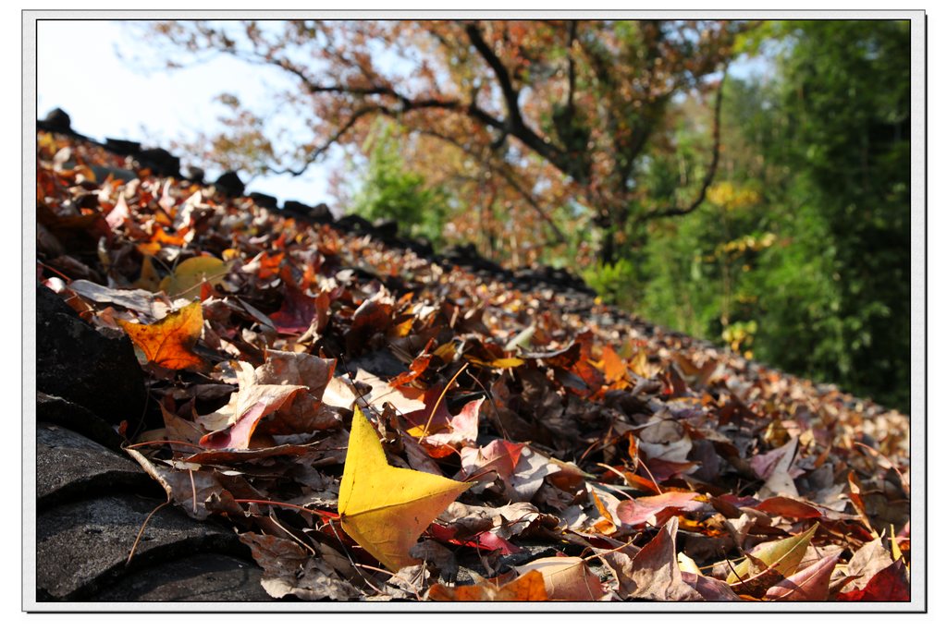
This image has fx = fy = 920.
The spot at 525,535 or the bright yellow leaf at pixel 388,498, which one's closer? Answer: Should be the bright yellow leaf at pixel 388,498.
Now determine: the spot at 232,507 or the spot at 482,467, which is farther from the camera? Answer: The spot at 482,467 is the more distant one.
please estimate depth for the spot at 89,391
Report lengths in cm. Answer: The depth is 71.4 cm.
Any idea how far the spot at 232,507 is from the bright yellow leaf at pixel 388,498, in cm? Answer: That's roughly 11.3 cm.
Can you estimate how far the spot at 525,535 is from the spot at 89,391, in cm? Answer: ~35.7 cm
